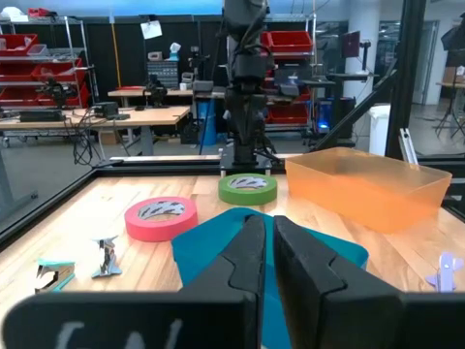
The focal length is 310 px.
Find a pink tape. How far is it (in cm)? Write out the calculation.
Location: (147, 231)
Opposite edges: (126, 223), (196, 215)
Apparent size = √((196 - 126)² + (223 - 215)²) = 70 px
Physical size ≈ 10.8 cm
Distance = focal length · physical size / apparent size = 310 · 10.8 / 70 = 47.8 cm
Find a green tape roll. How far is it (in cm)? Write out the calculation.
Location: (246, 189)
Opposite edges: (219, 189), (276, 189)
Apparent size = 276 - 219 = 57 px
Physical size ≈ 11.0 cm
Distance = focal length · physical size / apparent size = 310 · 11.0 / 57 = 59.8 cm
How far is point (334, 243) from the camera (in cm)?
34.2
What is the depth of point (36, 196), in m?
2.788
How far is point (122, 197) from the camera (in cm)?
64.1
